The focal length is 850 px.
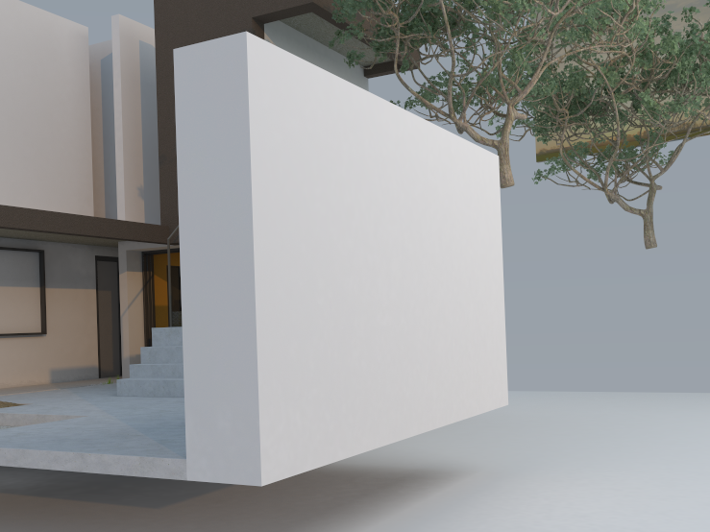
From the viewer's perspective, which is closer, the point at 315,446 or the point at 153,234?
the point at 315,446

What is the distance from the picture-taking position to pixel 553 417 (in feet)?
40.4

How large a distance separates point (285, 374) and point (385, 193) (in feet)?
5.87

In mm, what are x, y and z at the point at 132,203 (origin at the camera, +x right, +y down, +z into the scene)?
(-3563, -1005, 13470)

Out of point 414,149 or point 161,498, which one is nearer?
point 414,149

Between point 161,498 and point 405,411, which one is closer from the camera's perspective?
point 405,411

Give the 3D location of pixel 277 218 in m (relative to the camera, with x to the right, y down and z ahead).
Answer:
(-0.42, -0.26, 4.60)

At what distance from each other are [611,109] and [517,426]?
8116 mm

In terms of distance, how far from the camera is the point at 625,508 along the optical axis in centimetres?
639

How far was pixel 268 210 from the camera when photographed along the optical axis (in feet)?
14.8

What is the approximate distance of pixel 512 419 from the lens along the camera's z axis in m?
12.2

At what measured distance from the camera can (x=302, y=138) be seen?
4894 millimetres

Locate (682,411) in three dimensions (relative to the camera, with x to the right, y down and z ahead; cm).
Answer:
(479, 214, 1257)

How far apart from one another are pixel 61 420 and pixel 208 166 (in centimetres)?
368

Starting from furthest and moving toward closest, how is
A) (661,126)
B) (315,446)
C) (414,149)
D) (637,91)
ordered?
(637,91), (661,126), (414,149), (315,446)

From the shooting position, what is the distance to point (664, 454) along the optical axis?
8791 millimetres

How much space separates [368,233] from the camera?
559 centimetres

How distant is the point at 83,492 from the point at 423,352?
3.55 meters

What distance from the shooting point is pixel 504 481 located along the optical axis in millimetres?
7562

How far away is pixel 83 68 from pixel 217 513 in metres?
9.56

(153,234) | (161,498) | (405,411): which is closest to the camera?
(405,411)

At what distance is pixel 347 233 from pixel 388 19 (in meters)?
5.79

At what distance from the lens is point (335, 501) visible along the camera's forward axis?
688 cm
